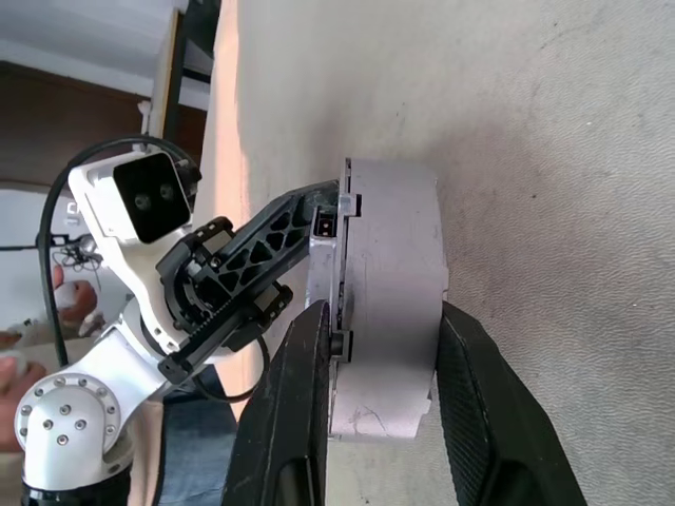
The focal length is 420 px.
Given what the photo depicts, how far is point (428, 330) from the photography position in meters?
0.089

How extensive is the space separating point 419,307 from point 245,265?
109 millimetres

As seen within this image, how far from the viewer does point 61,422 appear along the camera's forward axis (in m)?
0.233

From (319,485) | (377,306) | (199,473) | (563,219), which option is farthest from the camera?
(199,473)

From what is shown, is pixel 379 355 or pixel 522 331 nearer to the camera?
pixel 379 355

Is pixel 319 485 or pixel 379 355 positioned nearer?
pixel 319 485

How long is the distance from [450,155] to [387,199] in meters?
0.089

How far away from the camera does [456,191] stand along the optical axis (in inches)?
6.82

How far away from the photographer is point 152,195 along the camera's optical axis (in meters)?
0.207

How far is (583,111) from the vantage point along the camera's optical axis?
126mm

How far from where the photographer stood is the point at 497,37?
165mm

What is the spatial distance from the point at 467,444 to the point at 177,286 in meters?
0.160

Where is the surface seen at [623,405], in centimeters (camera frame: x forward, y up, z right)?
(10.7, -3.9, 7.6)

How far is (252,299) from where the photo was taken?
0.191 metres

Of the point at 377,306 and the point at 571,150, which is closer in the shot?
the point at 377,306

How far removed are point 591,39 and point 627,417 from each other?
111 mm

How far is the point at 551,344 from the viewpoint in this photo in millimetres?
127

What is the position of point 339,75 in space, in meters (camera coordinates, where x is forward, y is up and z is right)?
(0.286, 0.123, 0.005)

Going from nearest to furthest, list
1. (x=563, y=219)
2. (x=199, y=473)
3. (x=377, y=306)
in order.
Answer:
(x=377, y=306), (x=563, y=219), (x=199, y=473)

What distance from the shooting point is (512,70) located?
0.154 metres

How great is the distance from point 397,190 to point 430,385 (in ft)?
0.158

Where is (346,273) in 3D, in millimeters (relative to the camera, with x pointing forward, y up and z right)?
(90, -4, 3)

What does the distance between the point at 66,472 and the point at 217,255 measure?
16.8 cm
